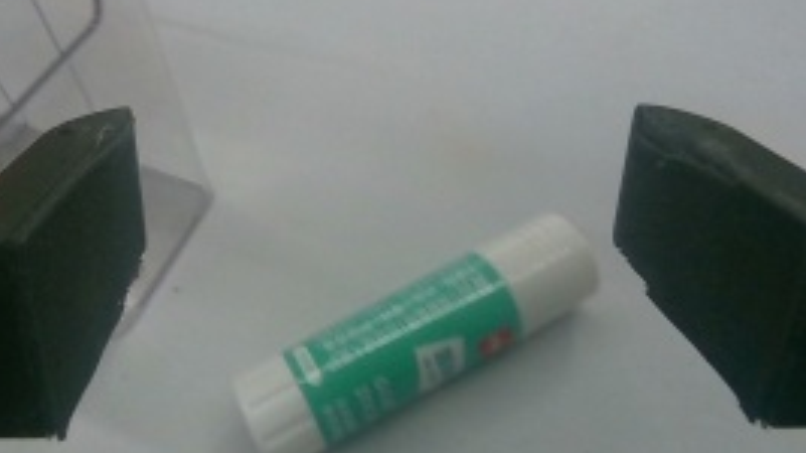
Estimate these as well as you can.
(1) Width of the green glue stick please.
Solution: Best guess: 2.5 centimetres.
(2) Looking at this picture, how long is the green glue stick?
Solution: Estimated 9.8 centimetres.
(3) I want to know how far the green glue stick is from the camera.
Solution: The green glue stick sits about 15.9 centimetres away.
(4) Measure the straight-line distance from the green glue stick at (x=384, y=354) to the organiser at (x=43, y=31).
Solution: Approximately 12.1 centimetres.
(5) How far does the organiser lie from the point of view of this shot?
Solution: 17.3 centimetres, roughly.
